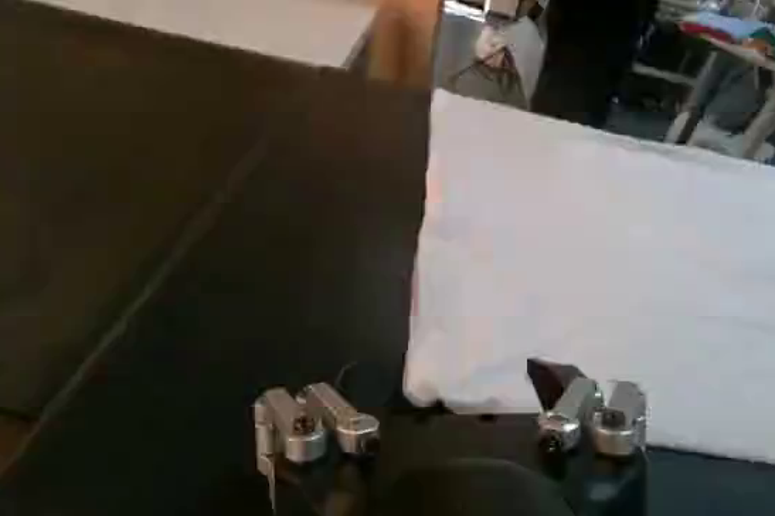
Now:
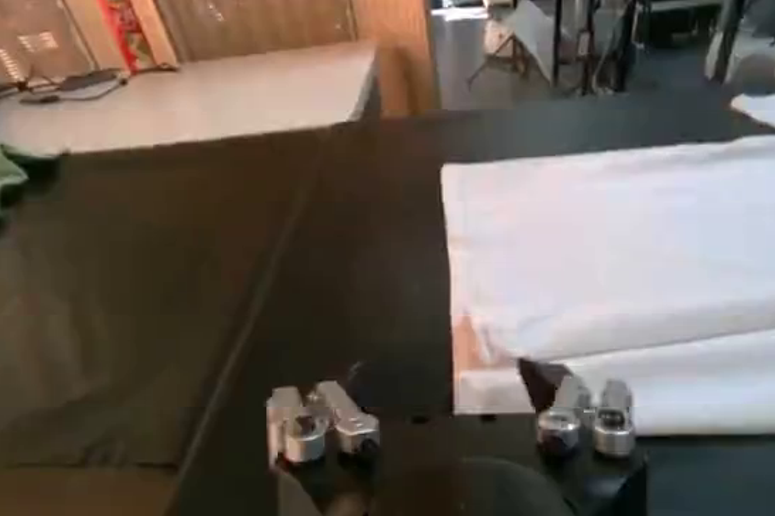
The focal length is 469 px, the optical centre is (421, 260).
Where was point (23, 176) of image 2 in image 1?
out of view
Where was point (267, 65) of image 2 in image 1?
out of view
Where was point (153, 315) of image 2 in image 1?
[51, 213]
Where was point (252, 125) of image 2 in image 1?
[229, 37]
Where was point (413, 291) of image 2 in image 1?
[377, 270]
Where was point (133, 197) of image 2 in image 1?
[61, 68]
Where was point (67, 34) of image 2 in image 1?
out of view
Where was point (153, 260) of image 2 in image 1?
[69, 147]
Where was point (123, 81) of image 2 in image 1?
out of view
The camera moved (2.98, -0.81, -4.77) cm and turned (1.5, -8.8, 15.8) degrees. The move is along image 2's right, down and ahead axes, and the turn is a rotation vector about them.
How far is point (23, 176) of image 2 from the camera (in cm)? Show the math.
Match in image 1: out of view, so can't triangulate
Depth: about 64.8 cm
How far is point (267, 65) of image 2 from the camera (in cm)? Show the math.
Match in image 1: out of view, so can't triangulate
Depth: about 107.0 cm
